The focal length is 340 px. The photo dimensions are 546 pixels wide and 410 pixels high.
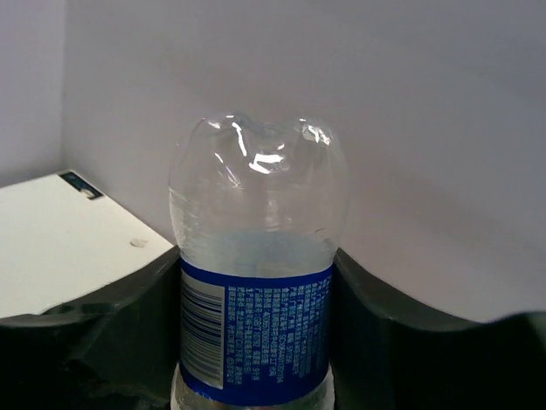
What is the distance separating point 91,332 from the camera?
6.1 centimetres

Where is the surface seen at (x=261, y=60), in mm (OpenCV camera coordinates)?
(-17, -217, 519)

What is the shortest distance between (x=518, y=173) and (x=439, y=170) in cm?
9.0

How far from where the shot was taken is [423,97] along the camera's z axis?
446 mm

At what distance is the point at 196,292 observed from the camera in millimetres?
106

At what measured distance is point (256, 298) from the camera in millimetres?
100

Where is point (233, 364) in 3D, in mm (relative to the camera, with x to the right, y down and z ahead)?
(-12, 48, 101)

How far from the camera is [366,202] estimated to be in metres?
0.524

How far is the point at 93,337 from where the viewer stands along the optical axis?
62 millimetres

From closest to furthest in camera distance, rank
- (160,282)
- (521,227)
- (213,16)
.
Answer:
(160,282), (521,227), (213,16)

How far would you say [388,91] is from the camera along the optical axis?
0.461 m

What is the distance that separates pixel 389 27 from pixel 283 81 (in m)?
0.160

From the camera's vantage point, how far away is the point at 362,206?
0.529m

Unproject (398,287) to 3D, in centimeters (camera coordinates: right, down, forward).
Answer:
(20.2, 13.2, 54.4)

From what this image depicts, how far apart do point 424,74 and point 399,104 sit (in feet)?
0.148

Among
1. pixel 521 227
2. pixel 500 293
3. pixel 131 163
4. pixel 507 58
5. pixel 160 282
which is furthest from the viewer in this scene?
pixel 131 163

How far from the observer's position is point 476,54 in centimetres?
40.8

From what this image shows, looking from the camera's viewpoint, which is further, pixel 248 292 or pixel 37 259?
pixel 37 259

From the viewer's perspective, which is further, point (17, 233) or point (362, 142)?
point (17, 233)

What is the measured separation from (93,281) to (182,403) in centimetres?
53.1

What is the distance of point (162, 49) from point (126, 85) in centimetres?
11.0

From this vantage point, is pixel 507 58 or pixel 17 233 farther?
pixel 17 233

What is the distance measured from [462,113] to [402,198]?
0.135m
